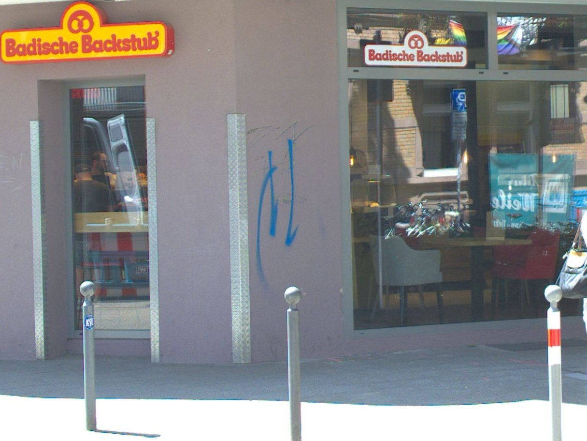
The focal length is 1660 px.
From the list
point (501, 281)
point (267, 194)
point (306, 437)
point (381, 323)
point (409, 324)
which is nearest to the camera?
point (306, 437)

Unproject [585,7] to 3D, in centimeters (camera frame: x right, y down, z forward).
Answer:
(256, -185, 1443)

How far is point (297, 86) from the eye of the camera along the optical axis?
13742mm

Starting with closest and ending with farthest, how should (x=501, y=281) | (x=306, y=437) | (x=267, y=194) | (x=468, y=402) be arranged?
(x=306, y=437) < (x=468, y=402) < (x=267, y=194) < (x=501, y=281)

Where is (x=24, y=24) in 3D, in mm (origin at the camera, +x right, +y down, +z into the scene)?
(-2313, -1670, 14320)

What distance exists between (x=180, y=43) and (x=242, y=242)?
1.69 meters

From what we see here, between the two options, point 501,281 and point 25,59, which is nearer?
point 25,59

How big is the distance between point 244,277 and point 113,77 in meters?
2.02

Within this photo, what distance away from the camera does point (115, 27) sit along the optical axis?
13.8 m

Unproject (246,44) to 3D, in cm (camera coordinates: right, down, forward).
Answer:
(-38, -142, 1351)

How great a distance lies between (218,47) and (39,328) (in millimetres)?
2892

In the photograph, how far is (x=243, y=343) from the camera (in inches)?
534

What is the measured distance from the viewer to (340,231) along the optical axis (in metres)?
13.9

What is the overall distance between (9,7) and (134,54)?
1076 mm

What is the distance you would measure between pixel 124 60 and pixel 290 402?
3640mm

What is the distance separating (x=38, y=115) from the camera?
46.6 ft

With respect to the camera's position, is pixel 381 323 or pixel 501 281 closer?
pixel 381 323

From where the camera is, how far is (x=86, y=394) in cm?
1241

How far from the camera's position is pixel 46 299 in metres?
14.3

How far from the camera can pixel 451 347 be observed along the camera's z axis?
14.3 metres

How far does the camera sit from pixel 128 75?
1397cm

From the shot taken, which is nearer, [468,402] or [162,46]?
[468,402]

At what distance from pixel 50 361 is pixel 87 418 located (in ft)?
9.33
